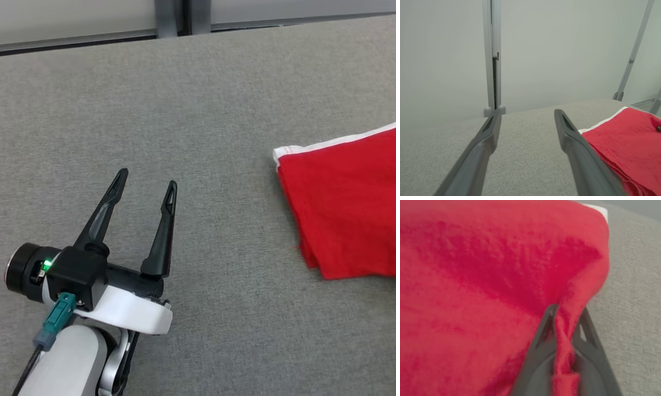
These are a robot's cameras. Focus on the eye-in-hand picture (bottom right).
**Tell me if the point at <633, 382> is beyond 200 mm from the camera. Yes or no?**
No

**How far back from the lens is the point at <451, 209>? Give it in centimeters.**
12.7 cm

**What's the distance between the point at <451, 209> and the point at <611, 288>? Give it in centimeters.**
12.2 cm

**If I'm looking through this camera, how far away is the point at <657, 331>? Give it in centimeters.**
16.5 cm

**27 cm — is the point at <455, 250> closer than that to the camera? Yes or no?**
Yes

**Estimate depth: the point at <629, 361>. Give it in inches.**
5.7 in

